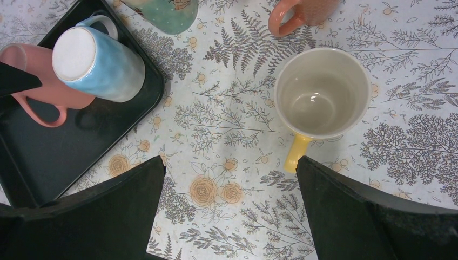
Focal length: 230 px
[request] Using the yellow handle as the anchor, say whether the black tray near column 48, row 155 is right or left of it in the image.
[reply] left
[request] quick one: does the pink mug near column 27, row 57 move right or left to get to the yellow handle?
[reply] right
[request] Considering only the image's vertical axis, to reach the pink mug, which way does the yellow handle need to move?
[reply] up
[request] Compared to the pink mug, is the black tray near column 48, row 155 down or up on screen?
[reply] down
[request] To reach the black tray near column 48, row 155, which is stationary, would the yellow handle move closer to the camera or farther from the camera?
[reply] farther
